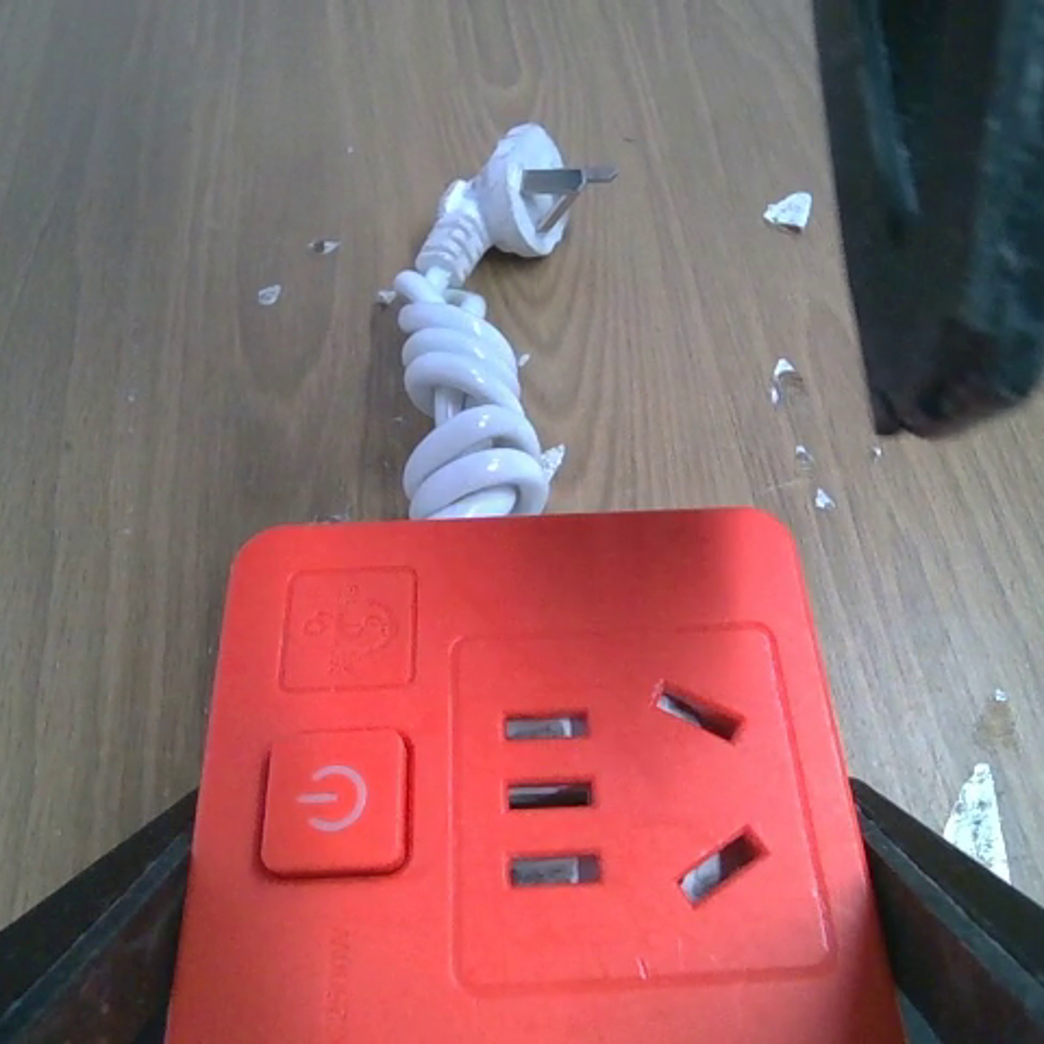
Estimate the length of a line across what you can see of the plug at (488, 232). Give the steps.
Real span ≈ 4.7 cm
Endpoints: (446, 283), (558, 150)
Span in pixels = √((558 − 446)² + (283 − 150)²) = 174 px
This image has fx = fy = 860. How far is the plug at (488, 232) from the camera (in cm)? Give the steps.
Distance = focal length × real span ÷ span in pixels = 860 × 4.7 ÷ 174 = 23.2 cm
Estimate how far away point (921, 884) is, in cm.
6.9
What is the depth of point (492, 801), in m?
0.074
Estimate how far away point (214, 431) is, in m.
0.206
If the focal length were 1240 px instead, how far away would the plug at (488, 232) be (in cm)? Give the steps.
Distance = focal length × real span ÷ span in pixels = 1240 × 4.7 ÷ 174 = 33.5 cm
